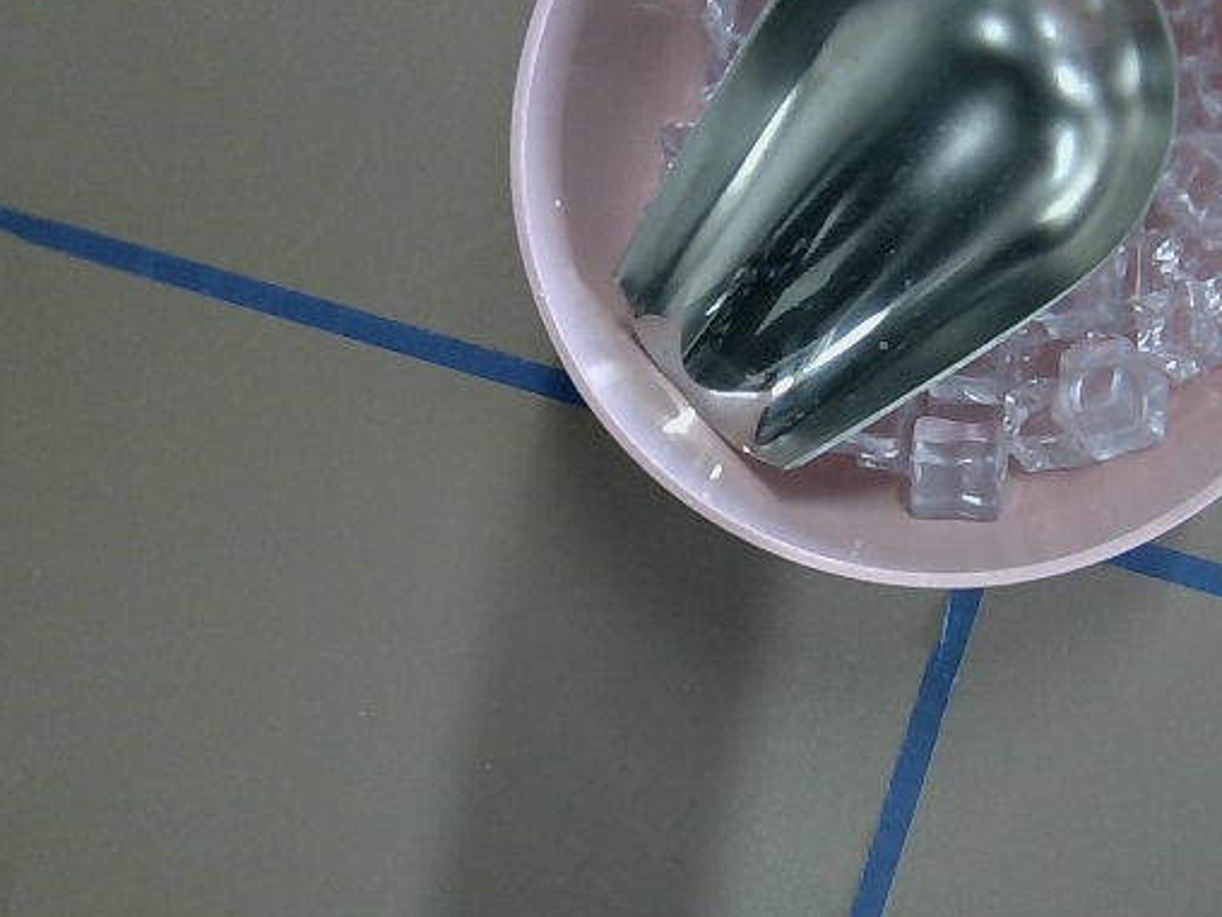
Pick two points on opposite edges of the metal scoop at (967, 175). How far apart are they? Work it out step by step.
Real span ≈ 9.7 cm
Edge pixels: (757, 31), (1096, 264)
Span in pixels = √((1096 − 757)² + (264 − 31)²) = 411 px
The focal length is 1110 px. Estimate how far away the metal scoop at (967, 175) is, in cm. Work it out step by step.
Depth = focal length × real span ÷ span in pixels = 1110 × 9.7 ÷ 411 = 26.2 cm
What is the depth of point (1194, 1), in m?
0.286
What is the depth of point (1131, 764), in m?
0.349
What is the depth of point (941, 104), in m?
0.260
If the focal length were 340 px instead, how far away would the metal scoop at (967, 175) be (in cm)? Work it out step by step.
Depth = focal length × real span ÷ span in pixels = 340 × 9.7 ÷ 411 = 8.0 cm
